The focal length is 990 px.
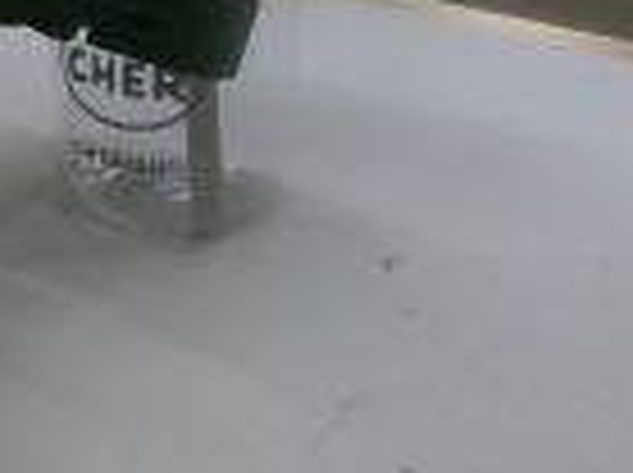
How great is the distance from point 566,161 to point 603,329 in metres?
0.107

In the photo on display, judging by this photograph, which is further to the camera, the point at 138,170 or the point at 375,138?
the point at 375,138

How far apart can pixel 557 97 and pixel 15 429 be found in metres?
0.268

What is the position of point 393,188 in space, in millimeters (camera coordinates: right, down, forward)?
(25, -16, 324)

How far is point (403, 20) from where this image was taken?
0.497 meters

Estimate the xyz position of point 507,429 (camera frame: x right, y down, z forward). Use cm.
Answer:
(4.2, 4.3, 21.8)

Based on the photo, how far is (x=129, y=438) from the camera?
0.213 m

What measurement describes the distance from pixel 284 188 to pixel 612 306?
112 mm

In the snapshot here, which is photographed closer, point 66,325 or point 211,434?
point 211,434

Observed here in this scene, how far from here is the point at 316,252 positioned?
0.287 m

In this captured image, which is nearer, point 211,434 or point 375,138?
point 211,434

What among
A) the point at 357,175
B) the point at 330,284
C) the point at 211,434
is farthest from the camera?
the point at 357,175

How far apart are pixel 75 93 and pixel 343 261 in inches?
3.48

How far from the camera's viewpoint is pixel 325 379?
0.233 meters

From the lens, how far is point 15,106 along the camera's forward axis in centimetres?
38.2

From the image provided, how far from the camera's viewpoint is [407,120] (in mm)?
378

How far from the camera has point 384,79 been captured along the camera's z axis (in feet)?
1.359

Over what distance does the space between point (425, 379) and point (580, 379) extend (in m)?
0.037

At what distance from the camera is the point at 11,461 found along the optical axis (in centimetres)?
20.5

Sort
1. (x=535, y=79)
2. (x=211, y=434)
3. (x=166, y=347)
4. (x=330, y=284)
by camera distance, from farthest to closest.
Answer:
(x=535, y=79) → (x=330, y=284) → (x=166, y=347) → (x=211, y=434)

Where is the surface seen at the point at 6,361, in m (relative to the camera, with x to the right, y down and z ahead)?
(-0.074, 0.030, 0.236)

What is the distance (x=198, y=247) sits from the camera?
0.287 metres

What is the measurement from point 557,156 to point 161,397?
0.605 ft
